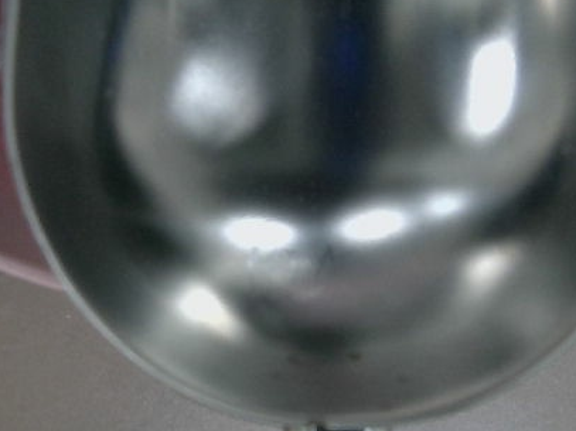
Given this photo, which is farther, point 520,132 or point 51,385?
point 51,385

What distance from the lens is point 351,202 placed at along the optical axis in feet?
0.356

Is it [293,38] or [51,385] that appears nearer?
[293,38]

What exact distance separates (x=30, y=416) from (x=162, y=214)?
0.173 metres

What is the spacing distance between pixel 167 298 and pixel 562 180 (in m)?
0.065

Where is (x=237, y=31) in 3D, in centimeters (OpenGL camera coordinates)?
(-0.8, 3.0, -10.9)

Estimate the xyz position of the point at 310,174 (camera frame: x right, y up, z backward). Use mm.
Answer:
(4, 7, -109)

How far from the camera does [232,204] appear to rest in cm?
10.8

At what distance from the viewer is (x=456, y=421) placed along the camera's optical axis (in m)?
0.288

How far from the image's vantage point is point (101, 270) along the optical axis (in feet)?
0.330

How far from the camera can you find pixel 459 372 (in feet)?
0.336

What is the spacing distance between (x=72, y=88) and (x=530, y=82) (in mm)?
72

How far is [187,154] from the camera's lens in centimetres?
10.7

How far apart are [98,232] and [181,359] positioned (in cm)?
2.4

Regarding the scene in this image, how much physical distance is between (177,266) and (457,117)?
52 millimetres

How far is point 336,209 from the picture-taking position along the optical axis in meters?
0.108

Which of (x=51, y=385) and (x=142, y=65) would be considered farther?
(x=51, y=385)

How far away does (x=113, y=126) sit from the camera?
0.339 ft

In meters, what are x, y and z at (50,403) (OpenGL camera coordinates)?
(-0.089, -0.070, -0.240)

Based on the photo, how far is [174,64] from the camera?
0.108 meters

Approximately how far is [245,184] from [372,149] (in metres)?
0.022
